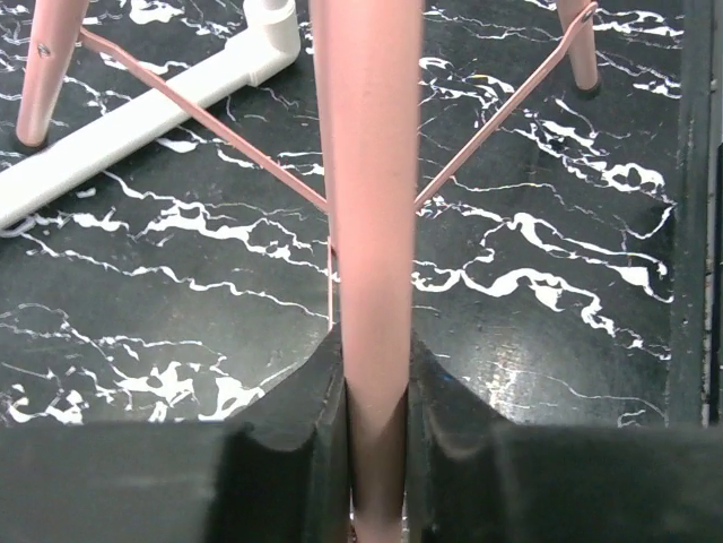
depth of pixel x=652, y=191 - 332 mm
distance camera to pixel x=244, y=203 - 319 mm
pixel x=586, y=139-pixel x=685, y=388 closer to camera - pixel x=685, y=388
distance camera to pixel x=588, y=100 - 363 mm
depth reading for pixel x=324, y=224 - 314 mm
